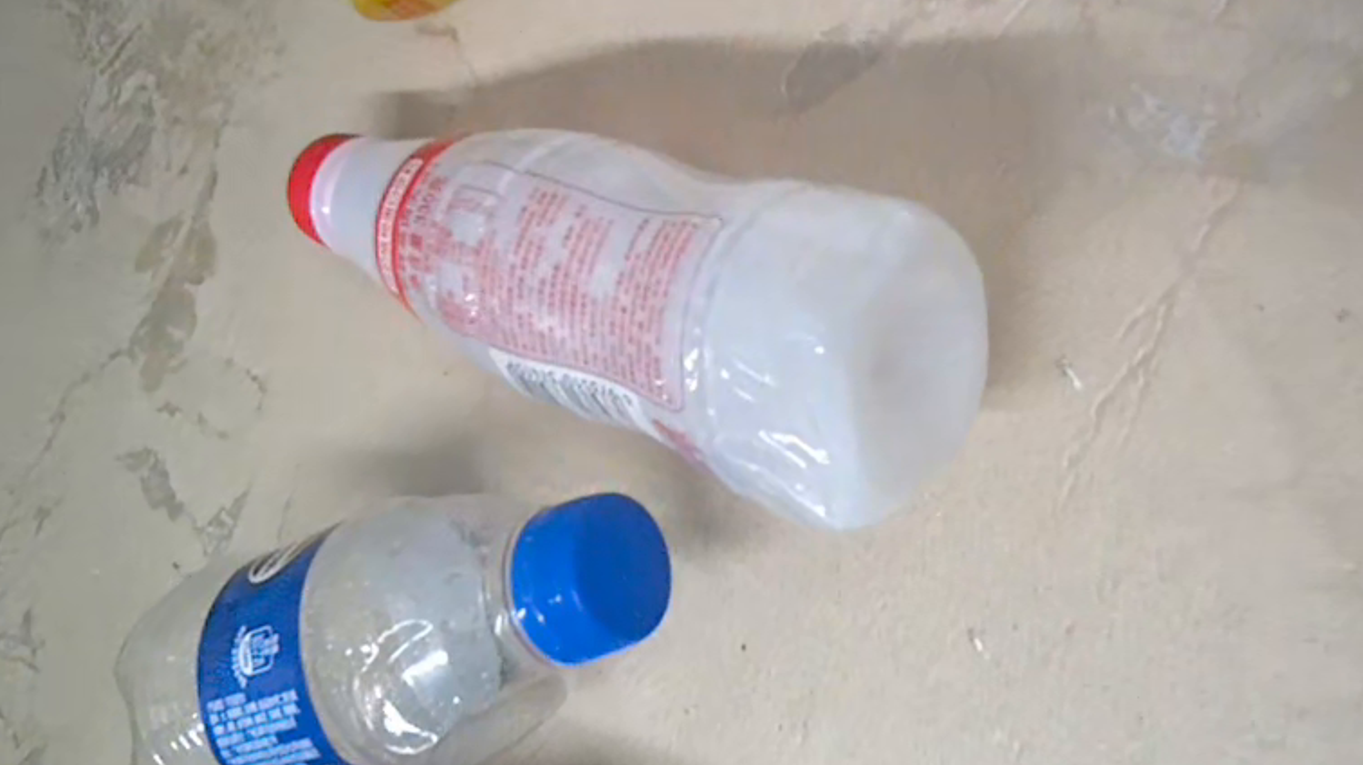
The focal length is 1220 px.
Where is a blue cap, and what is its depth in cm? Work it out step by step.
Location: (584, 560)
Edges: (512, 604), (669, 551)
Size in pixels = √((669 − 512)² + (604 − 551)²) = 166 px
True size ≈ 3.2 cm
Depth = focal length × true size / size in pixels = 1220 × 3.2 / 166 = 23.5 cm
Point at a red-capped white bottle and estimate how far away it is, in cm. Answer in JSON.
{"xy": [764, 320], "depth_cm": 19.9}
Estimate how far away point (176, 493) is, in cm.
39.1
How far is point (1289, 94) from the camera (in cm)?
21.9
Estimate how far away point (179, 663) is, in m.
0.287
